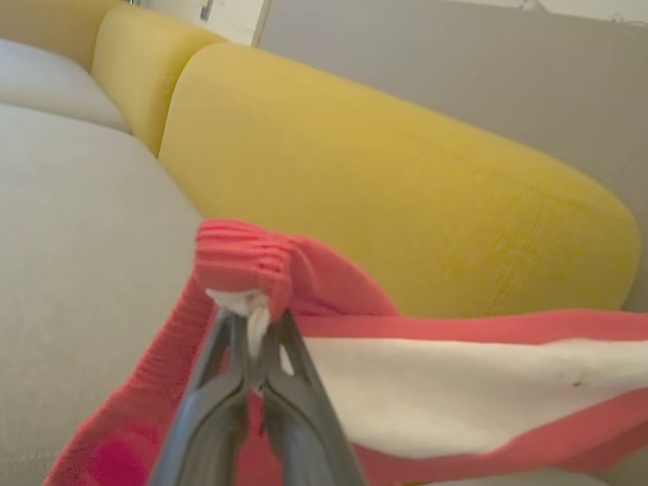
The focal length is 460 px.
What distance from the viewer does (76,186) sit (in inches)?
30.21

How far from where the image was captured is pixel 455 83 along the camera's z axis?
3.168ft

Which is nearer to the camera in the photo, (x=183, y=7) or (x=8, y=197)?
(x=8, y=197)

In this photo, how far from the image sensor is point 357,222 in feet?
2.155

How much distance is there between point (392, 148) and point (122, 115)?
129.7 cm

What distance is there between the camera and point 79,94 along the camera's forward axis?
4.782 feet

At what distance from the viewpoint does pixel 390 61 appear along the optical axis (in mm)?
1114

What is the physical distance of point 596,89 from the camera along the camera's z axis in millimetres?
763

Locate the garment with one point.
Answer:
(477, 388)

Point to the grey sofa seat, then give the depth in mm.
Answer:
(6, 275), 473 mm

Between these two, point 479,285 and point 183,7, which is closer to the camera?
point 479,285

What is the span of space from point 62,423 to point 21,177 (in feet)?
1.739

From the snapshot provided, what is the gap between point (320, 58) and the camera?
1325 millimetres

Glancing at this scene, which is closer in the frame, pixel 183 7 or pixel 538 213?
pixel 538 213

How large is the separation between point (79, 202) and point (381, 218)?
0.481m

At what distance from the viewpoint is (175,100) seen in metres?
1.271

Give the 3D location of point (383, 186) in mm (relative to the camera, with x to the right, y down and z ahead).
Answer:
(77, -73, 634)

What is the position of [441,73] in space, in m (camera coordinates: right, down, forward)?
(0.232, -0.340, 0.998)

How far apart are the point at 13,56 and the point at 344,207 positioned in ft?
5.378

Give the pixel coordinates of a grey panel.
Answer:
(591, 105)
